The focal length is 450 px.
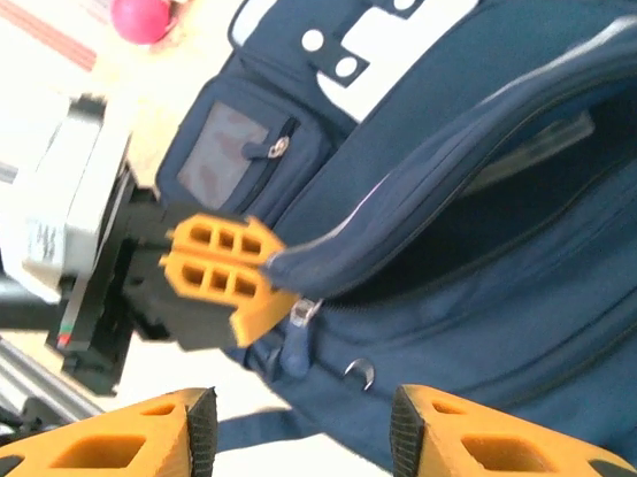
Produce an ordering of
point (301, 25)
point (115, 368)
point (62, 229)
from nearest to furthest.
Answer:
point (62, 229), point (115, 368), point (301, 25)

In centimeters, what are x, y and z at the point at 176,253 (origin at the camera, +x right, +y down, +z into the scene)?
(-6.2, 0.7, 19.3)

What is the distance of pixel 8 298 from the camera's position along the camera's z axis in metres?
0.186

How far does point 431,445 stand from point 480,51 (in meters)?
0.238

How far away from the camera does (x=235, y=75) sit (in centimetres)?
38.7

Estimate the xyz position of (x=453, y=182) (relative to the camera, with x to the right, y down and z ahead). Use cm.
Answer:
(4.9, -2.1, 16.6)

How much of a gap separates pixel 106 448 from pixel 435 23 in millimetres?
283

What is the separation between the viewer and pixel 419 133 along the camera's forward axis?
0.828 feet

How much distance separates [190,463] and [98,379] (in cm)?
12.5

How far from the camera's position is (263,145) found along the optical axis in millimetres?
343

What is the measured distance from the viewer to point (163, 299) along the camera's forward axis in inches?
7.32

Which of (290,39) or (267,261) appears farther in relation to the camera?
(290,39)

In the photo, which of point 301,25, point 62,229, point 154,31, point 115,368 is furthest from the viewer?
point 154,31

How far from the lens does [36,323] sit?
18.9 cm

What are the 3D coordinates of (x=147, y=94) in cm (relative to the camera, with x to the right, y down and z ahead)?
(-22.4, -18.9, 58.4)

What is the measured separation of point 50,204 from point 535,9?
0.257 m

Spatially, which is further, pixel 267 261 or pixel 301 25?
pixel 301 25

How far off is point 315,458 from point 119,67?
59.3cm

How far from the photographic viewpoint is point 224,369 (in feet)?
1.310

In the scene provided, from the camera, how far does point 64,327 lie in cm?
17.0

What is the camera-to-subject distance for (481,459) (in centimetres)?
7.3

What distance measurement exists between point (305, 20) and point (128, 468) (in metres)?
0.342
